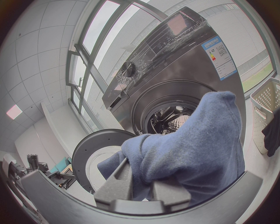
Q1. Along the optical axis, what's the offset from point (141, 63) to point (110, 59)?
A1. around 36 inches

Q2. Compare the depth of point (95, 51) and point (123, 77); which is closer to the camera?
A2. point (123, 77)

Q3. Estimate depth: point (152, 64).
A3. around 8 inches

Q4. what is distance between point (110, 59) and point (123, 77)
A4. around 50 inches

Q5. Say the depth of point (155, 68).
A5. around 8 inches

